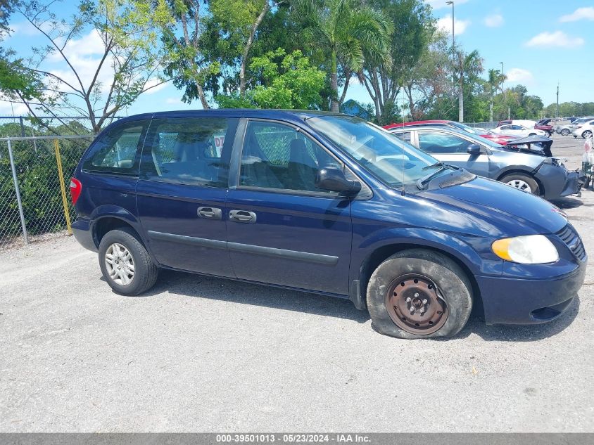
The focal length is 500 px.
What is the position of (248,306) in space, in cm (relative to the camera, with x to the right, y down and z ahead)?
(-47, 82, 488)

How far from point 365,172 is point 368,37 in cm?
1872

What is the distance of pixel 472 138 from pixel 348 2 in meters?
13.7

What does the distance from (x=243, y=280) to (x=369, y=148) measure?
1658 mm

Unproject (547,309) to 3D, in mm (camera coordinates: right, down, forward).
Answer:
(1837, 639, 3695)

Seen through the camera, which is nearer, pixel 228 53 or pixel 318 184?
pixel 318 184

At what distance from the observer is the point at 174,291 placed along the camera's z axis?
17.9 ft

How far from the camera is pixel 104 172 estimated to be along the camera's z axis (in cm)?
528

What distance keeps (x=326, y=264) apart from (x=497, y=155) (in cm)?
597

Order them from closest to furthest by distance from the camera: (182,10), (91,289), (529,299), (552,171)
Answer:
(529,299)
(91,289)
(552,171)
(182,10)

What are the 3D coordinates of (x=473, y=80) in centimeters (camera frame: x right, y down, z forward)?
(1567, -1264, 4486)

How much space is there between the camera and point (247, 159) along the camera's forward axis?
4.48 metres

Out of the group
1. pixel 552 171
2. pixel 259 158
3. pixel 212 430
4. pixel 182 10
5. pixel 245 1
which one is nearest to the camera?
pixel 212 430

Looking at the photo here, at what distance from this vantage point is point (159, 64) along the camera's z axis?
11.8m

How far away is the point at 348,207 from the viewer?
156 inches

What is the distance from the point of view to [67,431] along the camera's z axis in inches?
120

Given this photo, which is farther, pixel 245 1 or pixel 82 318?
pixel 245 1

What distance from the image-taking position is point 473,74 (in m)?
43.4

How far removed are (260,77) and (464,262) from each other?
20.2 m

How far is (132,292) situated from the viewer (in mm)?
5288

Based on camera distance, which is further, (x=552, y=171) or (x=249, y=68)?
(x=249, y=68)

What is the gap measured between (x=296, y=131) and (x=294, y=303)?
5.48ft

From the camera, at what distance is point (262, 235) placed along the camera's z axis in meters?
4.33
